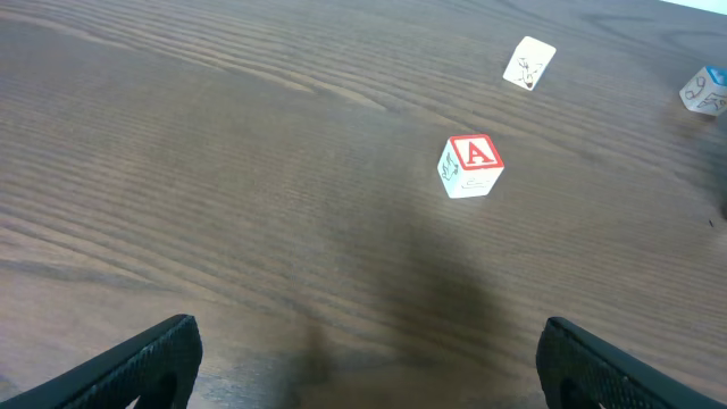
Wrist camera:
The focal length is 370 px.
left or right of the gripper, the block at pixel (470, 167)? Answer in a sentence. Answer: To line up with the block at pixel (470, 167), the gripper must shift right.
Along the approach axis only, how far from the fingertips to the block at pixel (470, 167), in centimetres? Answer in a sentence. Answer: To be level with the block at pixel (470, 167), the gripper must still advance 14.7 cm.
